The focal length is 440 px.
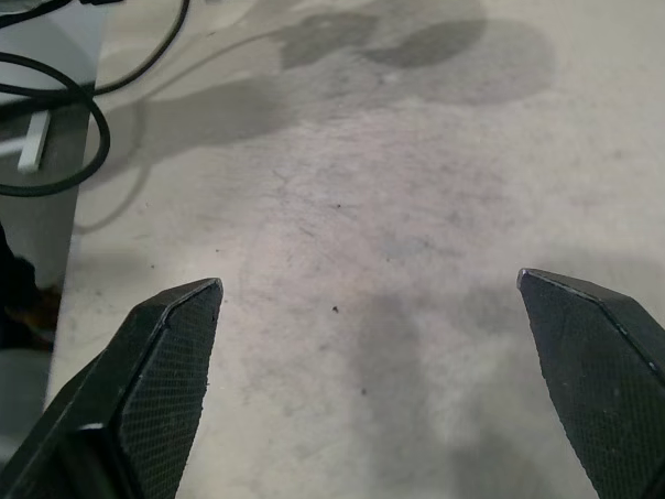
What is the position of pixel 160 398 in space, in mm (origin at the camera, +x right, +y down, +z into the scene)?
(-27, 24, 69)

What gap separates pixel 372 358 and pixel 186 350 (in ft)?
0.366

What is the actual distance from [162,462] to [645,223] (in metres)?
0.227

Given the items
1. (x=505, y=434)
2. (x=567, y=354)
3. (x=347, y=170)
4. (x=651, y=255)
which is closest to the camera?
(x=567, y=354)

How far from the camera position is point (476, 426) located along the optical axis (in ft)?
0.530

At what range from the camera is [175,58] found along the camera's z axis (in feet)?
1.046

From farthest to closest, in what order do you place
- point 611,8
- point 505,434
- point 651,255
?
point 611,8
point 651,255
point 505,434

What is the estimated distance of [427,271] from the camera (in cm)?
20.1

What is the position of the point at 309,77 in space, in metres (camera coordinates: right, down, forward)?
(-0.015, -0.115, 0.291)

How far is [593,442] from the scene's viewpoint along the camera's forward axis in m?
0.073

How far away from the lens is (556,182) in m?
0.223

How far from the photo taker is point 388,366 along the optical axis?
0.583 feet

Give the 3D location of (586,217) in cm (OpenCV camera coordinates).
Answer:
(12.3, -1.6, 20.9)

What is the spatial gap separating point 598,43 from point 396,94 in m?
0.140

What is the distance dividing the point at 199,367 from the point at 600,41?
327mm

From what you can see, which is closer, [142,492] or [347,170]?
[142,492]

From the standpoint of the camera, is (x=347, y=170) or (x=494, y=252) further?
(x=347, y=170)

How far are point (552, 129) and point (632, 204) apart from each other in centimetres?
6.1

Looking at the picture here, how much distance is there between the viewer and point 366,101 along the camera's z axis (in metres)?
0.272

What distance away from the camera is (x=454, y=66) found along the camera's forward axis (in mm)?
284

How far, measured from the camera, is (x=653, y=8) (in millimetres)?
298

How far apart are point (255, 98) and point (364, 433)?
0.216 meters

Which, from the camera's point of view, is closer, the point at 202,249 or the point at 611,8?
the point at 202,249
